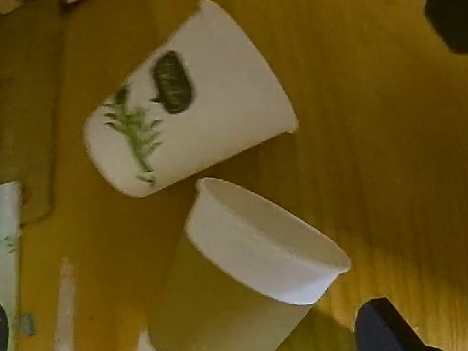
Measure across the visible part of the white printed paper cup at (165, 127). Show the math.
Physical span ~ 9.1 cm
Opposite edges: (103, 175), (261, 55)
Apparent span = sqrt((261 - 103)**2 + (175 - 55)**2) = 198 px
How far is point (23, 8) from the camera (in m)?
0.324
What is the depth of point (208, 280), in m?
0.150
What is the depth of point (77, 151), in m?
0.270
